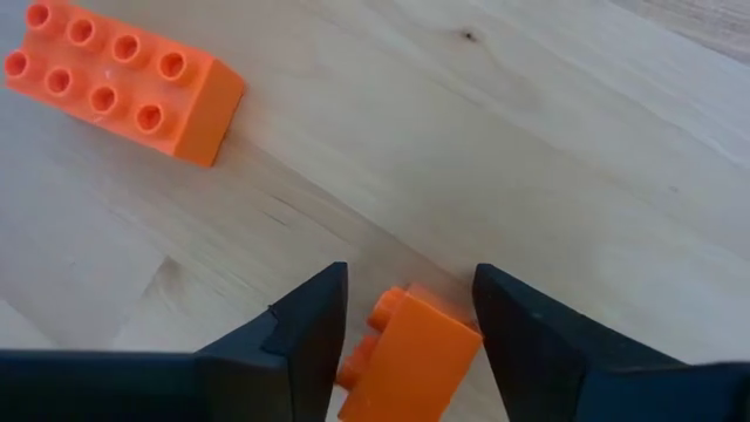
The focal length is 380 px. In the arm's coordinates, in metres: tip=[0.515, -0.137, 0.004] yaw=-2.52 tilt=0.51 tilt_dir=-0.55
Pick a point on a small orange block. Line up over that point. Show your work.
Small orange block: at (410, 353)
Where the gripper would land: (413, 281)
Error right in the image ≈ 0.003 m
Error up in the image ≈ -0.015 m
Image right, in the arm's axes = (cos(yaw), sin(yaw)) = (cos(-2.52), sin(-2.52)) = (-0.813, -0.582)
Image up, in the arm's axes = (-sin(yaw), cos(yaw)) = (0.582, -0.813)
Move = error right * image right + error up * image up = 0.003 * (-0.813, -0.582) + (-0.015) * (0.582, -0.813) = (-0.011, 0.010) m
Target = tip + move = (0.515, -0.137) + (-0.011, 0.010) = (0.504, -0.127) m
Length of the move = sqrt((-0.011)^2 + 0.010^2) = 0.015 m
Already lined up (within 0.02 m)? 0.015 < 0.02, so yes
